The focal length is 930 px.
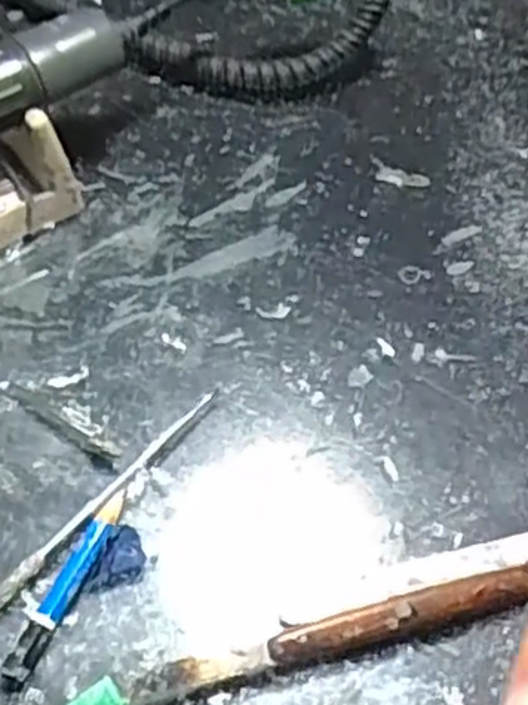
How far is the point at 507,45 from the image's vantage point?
43.5 centimetres

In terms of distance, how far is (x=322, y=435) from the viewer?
0.318 m

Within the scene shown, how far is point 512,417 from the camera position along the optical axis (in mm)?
326

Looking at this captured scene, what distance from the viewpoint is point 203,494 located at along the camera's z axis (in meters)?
0.303

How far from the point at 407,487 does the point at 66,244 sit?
15.9 centimetres

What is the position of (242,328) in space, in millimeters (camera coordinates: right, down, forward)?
(-8, -8, 341)

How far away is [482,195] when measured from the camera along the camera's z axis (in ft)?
1.263

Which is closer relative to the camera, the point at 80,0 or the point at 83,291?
the point at 83,291

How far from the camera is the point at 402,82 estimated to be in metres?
0.417

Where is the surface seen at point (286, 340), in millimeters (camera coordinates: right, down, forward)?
(8, -4, 340)

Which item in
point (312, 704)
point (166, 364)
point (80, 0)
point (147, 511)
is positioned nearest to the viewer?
point (312, 704)

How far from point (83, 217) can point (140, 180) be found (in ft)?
0.093

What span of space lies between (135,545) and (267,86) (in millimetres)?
213

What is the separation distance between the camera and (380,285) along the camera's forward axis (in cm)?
35.4

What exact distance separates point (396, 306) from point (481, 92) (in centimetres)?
12.5

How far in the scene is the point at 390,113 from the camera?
406mm

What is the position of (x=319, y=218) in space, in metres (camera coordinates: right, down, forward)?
(0.021, -0.051, 0.370)

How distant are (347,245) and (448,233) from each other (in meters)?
0.041

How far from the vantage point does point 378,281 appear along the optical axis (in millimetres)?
355

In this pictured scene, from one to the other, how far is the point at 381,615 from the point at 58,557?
0.101 meters

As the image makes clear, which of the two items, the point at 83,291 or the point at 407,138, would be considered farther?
the point at 407,138

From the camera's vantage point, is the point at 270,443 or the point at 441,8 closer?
the point at 270,443

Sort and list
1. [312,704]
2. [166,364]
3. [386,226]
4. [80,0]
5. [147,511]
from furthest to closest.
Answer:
[80,0], [386,226], [166,364], [147,511], [312,704]
